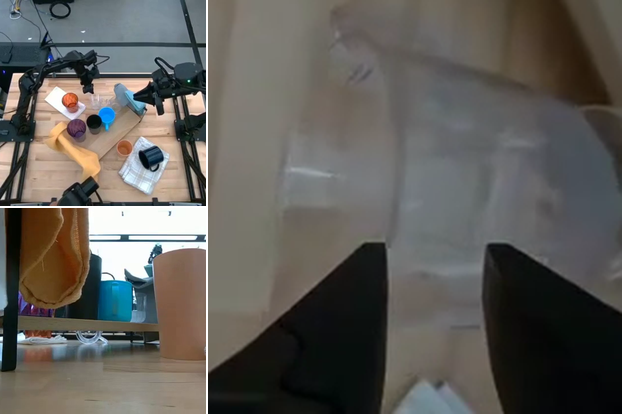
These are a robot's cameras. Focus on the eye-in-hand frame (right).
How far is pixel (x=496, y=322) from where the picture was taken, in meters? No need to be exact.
approx. 0.10 m
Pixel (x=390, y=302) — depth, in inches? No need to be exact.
approx. 8 in
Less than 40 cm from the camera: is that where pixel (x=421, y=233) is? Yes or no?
yes
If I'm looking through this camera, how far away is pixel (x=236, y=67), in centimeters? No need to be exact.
approx. 17 cm
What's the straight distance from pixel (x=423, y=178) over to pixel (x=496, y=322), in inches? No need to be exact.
approx. 4 in
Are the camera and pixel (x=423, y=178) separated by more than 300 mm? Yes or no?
no
